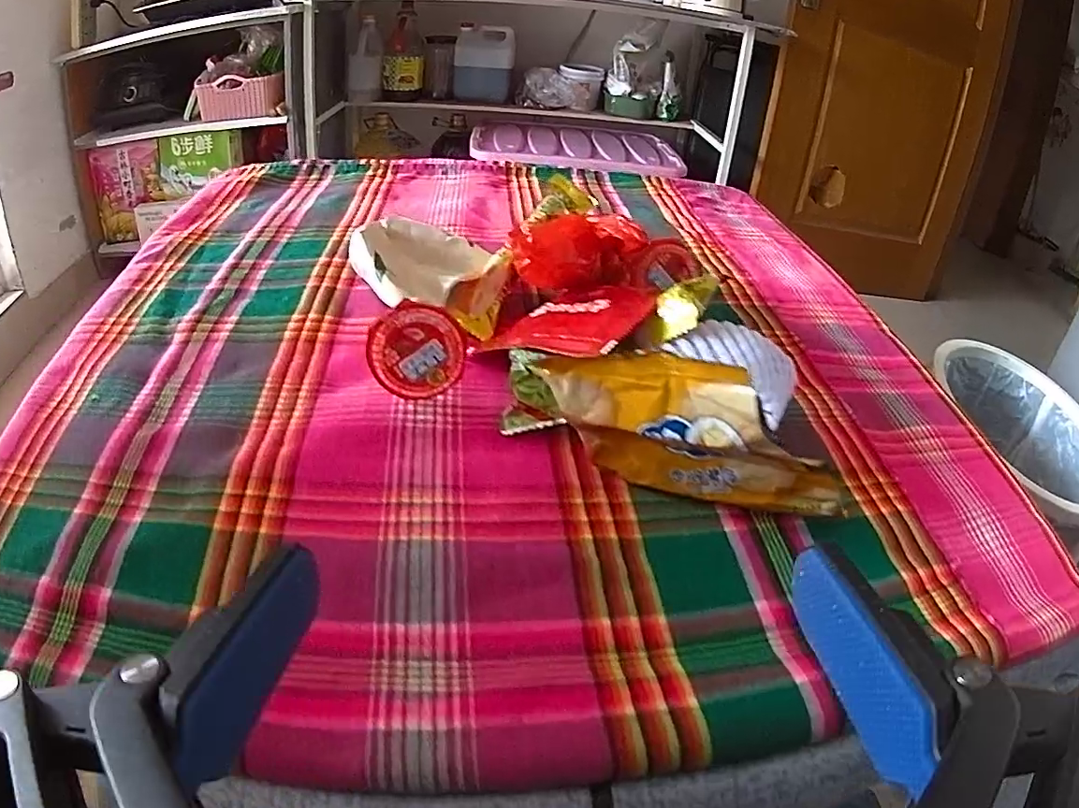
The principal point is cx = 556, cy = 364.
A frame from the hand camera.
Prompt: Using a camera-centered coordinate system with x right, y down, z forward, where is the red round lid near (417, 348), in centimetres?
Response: (-6.2, -1.5, 26.1)

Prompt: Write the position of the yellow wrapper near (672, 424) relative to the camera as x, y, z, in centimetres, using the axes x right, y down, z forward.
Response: (4.2, 1.5, 20.0)

